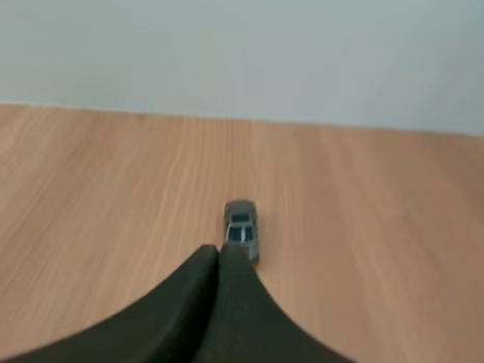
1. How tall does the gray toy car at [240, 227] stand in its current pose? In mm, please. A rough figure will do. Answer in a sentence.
Its top is 21 millimetres up.
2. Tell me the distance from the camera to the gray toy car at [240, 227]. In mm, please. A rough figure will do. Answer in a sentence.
The depth is 307 millimetres.
